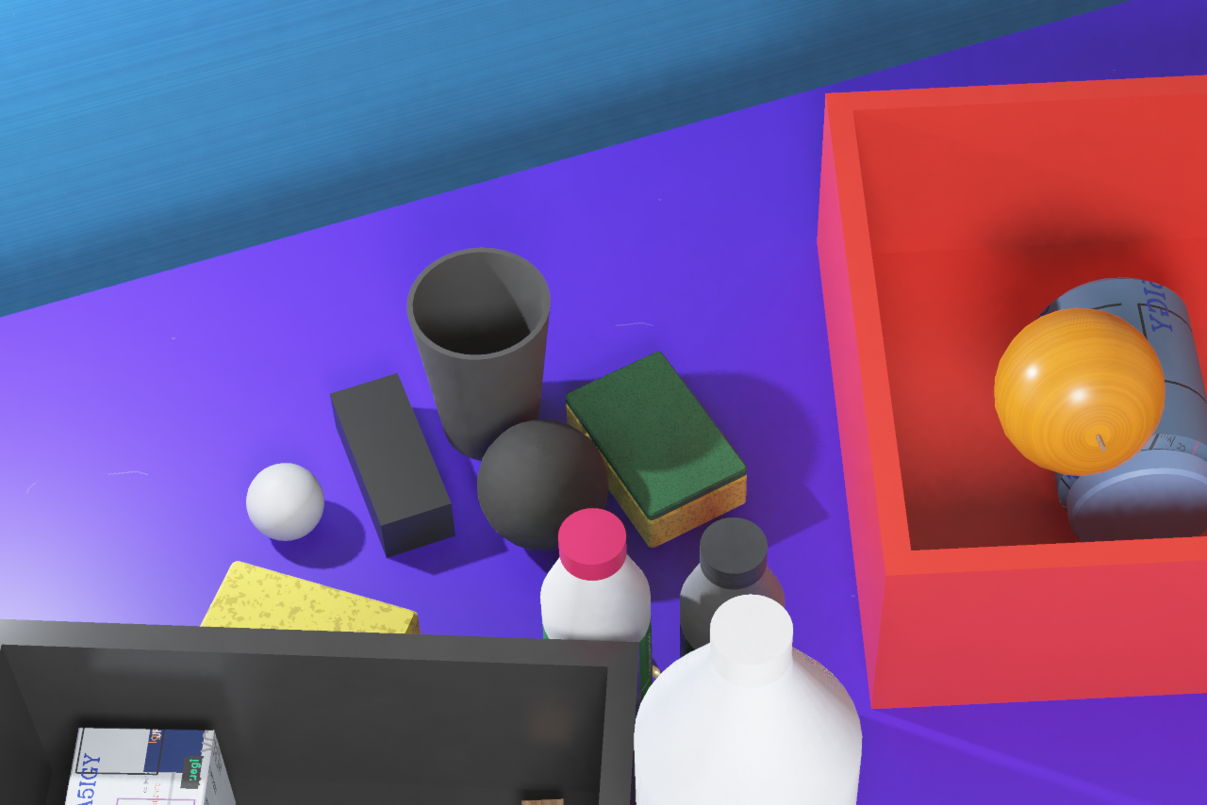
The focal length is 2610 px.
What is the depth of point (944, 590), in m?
1.196
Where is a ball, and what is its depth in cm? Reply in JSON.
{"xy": [285, 501], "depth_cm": 132.0}
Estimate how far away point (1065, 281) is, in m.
1.434
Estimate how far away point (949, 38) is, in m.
1.751
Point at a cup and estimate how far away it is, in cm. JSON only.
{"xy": [475, 322], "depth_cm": 136.6}
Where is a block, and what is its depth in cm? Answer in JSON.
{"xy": [392, 465], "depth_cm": 134.0}
